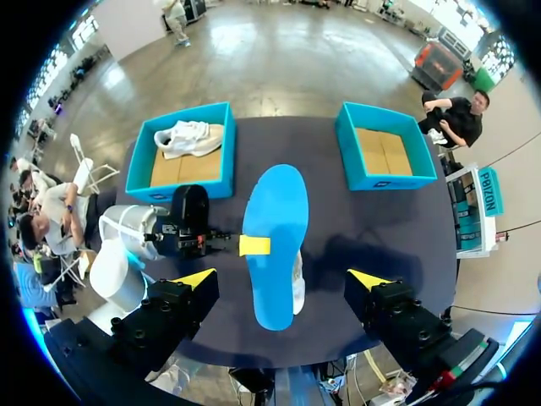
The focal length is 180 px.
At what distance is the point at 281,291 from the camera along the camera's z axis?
0.769ft

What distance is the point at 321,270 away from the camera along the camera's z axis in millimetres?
547

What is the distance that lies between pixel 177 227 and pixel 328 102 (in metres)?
2.007

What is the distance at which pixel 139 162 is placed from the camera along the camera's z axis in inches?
19.20

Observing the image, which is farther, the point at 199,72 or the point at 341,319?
the point at 199,72

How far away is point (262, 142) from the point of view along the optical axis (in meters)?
0.633

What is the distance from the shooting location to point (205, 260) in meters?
0.534

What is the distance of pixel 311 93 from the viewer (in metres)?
1.704

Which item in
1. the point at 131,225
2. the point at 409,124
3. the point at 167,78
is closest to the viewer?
the point at 131,225

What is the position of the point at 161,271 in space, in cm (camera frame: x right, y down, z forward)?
(-44.0, 23.0, 51.2)

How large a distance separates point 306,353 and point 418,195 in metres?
0.792

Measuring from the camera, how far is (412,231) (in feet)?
1.941

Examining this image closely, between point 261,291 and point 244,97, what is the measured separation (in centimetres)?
196.2

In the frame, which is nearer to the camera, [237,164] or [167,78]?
[237,164]

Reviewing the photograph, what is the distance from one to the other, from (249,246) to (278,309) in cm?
11.4

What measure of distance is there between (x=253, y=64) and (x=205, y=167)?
7.005 feet

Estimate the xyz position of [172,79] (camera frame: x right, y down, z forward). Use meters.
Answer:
(-1.602, -1.858, 1.700)

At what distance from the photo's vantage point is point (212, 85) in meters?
1.673

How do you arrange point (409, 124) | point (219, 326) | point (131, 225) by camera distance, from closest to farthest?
point (131, 225)
point (219, 326)
point (409, 124)

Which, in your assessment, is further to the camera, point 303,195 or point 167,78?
point 167,78

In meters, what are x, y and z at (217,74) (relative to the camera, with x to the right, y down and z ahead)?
(-0.840, -1.727, 1.721)

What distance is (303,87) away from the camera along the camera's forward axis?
1719 millimetres

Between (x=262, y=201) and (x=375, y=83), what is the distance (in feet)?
9.264
